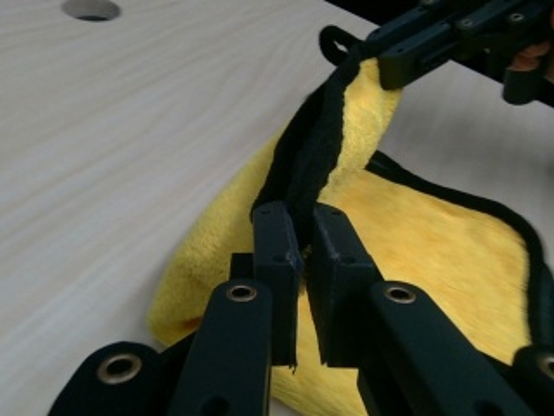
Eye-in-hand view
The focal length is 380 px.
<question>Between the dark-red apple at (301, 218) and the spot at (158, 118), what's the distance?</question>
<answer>I can't find the dark-red apple in this picture.</answer>
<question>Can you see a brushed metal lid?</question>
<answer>No.</answer>
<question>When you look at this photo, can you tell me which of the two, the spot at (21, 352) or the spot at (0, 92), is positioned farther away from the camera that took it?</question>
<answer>The spot at (0, 92).</answer>
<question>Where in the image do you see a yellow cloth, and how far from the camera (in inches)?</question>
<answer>(435, 252), 9.2 inches</answer>
